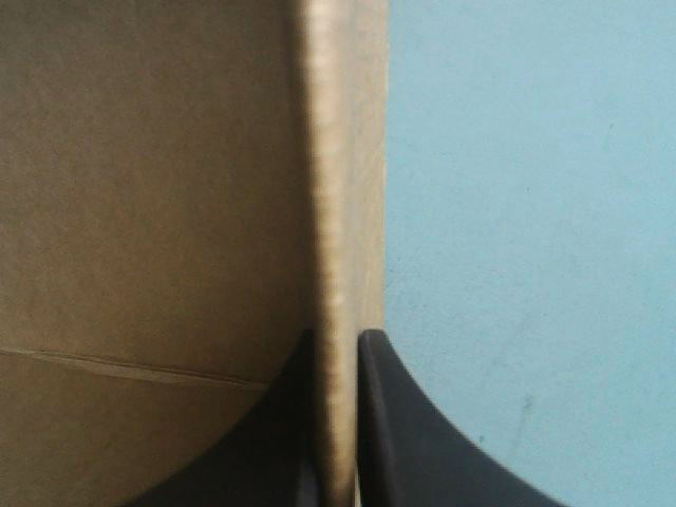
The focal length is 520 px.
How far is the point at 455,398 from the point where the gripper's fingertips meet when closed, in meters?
0.236

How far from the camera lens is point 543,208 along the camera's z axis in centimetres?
37.6

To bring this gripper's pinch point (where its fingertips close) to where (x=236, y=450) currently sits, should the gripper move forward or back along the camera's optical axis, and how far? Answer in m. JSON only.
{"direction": "back", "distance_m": 0.050}

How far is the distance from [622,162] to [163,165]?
0.347 metres

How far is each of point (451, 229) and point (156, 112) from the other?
0.236m

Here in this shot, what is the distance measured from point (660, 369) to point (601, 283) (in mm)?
67

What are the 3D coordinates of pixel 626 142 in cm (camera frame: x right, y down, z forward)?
(22.0, -6.6, 39.9)

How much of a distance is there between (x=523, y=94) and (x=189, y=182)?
0.991 feet

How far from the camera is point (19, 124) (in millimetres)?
185

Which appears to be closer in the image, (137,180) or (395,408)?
(395,408)

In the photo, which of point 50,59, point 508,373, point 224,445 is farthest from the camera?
point 508,373

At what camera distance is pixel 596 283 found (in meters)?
0.366

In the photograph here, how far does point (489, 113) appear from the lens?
39.1cm

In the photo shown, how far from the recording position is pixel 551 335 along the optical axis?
1.156 ft

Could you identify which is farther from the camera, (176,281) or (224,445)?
(176,281)

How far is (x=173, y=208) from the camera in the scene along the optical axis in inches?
7.34

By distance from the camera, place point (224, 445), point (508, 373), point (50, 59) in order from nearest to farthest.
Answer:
point (224, 445)
point (50, 59)
point (508, 373)

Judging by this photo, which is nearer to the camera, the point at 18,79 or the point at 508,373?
the point at 18,79

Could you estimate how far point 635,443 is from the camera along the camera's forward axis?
0.339m

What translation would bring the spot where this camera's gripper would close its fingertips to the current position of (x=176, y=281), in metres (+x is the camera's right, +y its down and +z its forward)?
(-0.061, -0.013, 0.072)

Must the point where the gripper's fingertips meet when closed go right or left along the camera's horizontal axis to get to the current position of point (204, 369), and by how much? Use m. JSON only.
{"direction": "left", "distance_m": 0.053}

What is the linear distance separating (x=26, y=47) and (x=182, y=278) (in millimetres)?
94

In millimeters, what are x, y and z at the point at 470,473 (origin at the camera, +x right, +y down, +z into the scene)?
(17, 31, 67)

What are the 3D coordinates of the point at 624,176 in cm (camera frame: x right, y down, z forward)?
(21.4, -3.9, 39.1)

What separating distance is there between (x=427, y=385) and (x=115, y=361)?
19.6 centimetres

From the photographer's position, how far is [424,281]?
0.351m

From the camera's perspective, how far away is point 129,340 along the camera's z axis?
0.206 meters
